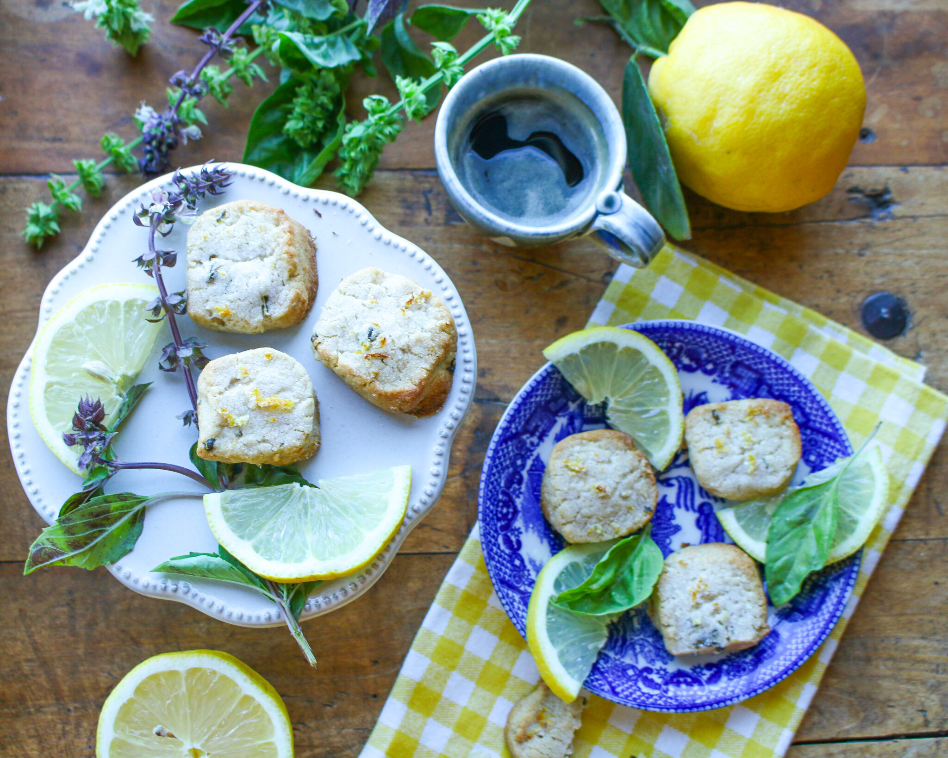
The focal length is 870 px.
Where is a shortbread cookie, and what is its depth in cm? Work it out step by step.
Location: (388, 342)
Edges: (337, 289), (445, 397)
Span in pixels = sqrt((445 - 337)^2 + (397 - 289)^2) = 153 px
Real span: about 5.3 cm
Depth = focal length * real span / span in pixels = 870 * 5.3 / 153 = 30.1 cm
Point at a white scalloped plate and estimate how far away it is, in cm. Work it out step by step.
Location: (166, 398)
Edges: (26, 580), (424, 254)
Span in pixels = sqrt((424 - 26)^2 + (580 - 254)^2) = 514 px
Real span: about 18.2 cm
Depth = focal length * real span / span in pixels = 870 * 18.2 / 514 = 30.8 cm
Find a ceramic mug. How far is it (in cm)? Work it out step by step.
Location: (601, 160)
Edges: (461, 81), (654, 255)
Span in pixels = sqrt((654 - 461)^2 + (255 - 81)^2) = 260 px
Real span: about 9.8 cm
Depth = focal length * real span / span in pixels = 870 * 9.8 / 260 = 32.8 cm
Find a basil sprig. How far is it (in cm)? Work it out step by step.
Location: (95, 531)
Edges: (23, 571), (199, 495)
Span in pixels = sqrt((199 - 23)^2 + (571 - 495)^2) = 192 px
Real span: about 6.5 cm
Depth = focal length * real span / span in pixels = 870 * 6.5 / 192 = 29.5 cm
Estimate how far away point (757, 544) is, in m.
0.342
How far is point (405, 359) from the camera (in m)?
0.301
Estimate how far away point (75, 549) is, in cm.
29.1
